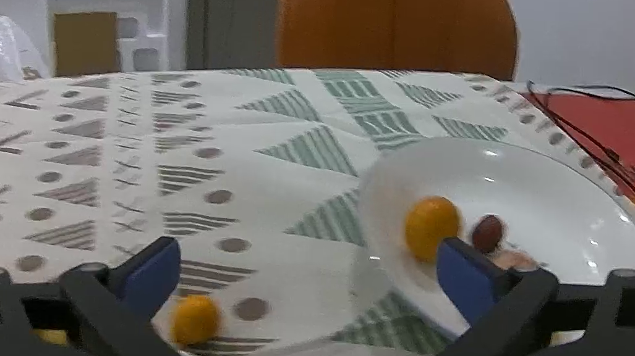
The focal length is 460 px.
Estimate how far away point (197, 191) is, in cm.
31.3
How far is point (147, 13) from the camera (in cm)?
155.6
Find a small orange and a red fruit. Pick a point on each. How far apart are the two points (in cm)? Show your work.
Small orange: pixel (434, 219), depth ≈ 27.2 cm
Red fruit: pixel (489, 230), depth ≈ 27.4 cm
Gap in the image plane ≈ 3.9 cm
Depth gap = 27.4 - 27.2 = 0.2 cm
Distance = √(gap in the image plane² + depth gap²) = √(3.9² + 0.2²) = 3.9 cm
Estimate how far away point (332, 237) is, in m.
0.290
